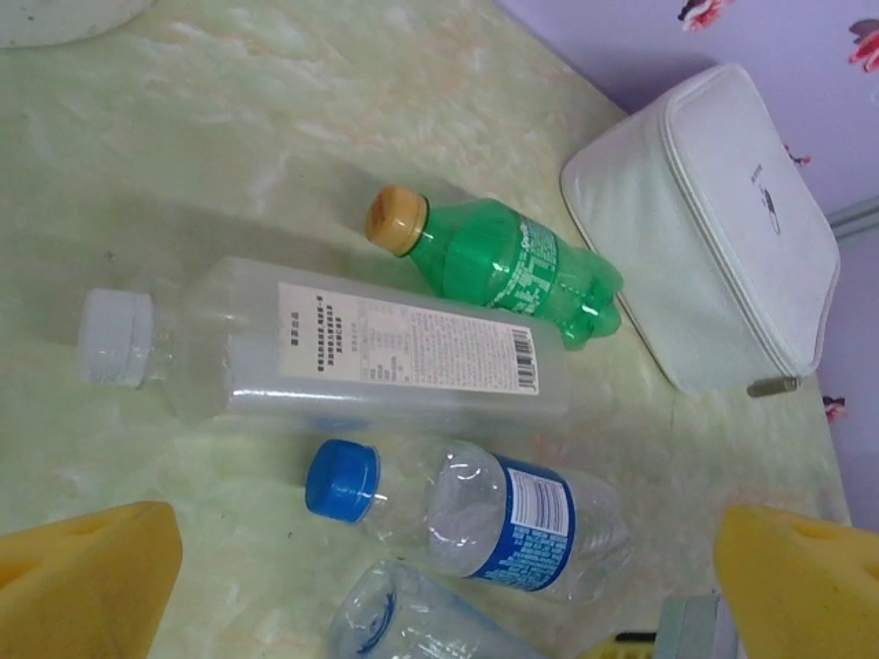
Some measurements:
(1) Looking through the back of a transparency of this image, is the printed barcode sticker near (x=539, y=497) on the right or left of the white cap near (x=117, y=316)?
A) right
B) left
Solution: B) left
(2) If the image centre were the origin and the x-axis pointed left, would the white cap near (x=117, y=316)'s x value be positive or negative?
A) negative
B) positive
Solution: B) positive
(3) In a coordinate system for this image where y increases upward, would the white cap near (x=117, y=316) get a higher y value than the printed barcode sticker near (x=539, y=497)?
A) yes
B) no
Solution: A) yes
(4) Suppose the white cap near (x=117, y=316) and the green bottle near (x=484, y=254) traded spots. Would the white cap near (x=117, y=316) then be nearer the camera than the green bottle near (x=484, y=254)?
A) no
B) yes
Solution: A) no
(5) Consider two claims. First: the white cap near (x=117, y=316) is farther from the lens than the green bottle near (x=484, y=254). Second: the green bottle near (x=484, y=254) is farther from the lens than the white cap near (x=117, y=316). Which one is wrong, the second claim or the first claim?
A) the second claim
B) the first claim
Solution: B) the first claim
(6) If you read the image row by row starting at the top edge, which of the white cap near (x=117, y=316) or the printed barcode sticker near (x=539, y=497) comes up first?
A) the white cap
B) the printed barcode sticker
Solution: A) the white cap
